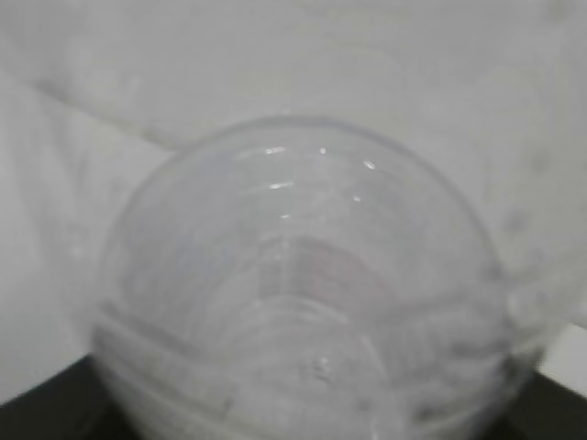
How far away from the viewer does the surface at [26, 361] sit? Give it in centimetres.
Roughly 32.0 cm from the viewpoint.
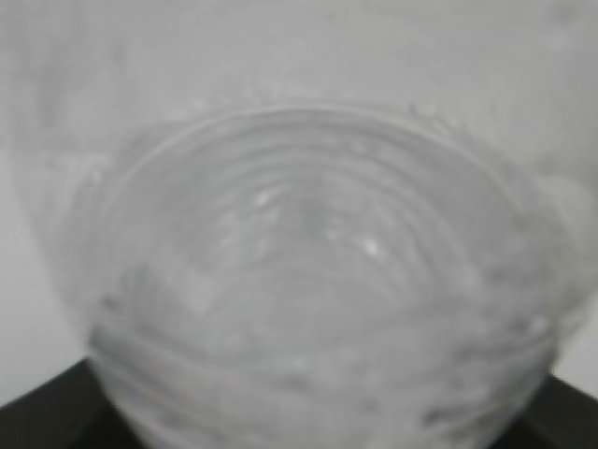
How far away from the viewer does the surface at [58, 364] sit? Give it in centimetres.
Roughly 26.2 cm from the viewpoint.
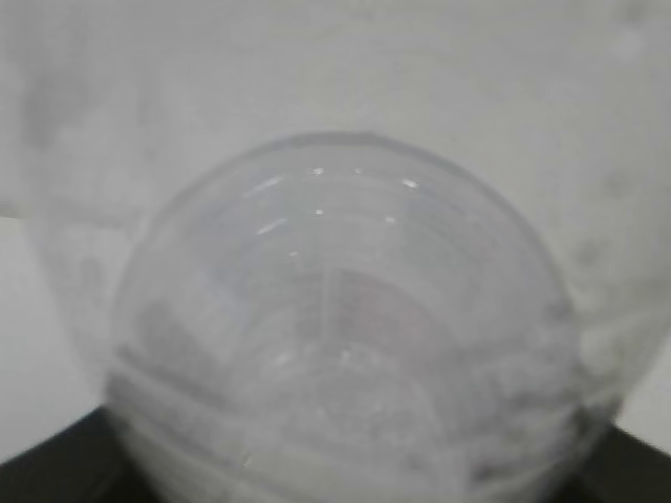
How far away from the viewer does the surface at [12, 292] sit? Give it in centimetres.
Roughly 35.4 cm from the viewpoint.
